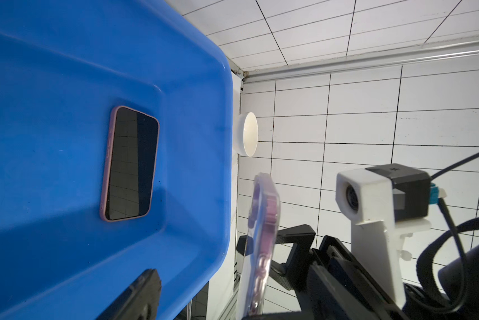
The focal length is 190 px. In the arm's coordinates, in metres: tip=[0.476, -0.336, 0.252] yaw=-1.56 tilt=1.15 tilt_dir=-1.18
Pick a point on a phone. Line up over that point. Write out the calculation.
Phone: at (134, 128)
Spot straight below the gripper: (29, 209)
Gap right in the image ~ 0.118 m
Gap up in the image ~ 0.082 m
Image right, in the arm's axes = (cos(yaw), sin(yaw)) = (cos(-1.56), sin(-1.56)) = (0.011, -1.000)
Image up, in the arm's axes = (-sin(yaw), cos(yaw)) = (1.000, 0.011)
Move = gap right * image right + gap up * image up = 0.118 * (0.011, -1.000) + 0.082 * (1.000, 0.011) = (0.083, -0.117) m
New position = tip + move = (0.476, -0.336) + (0.083, -0.117) = (0.559, -0.453) m
Length of the move = sqrt(0.083**2 + (-0.117)**2) = 0.143 m
Lined up to begin with (within 0.02 m)? 0.143 >= 0.02, so no
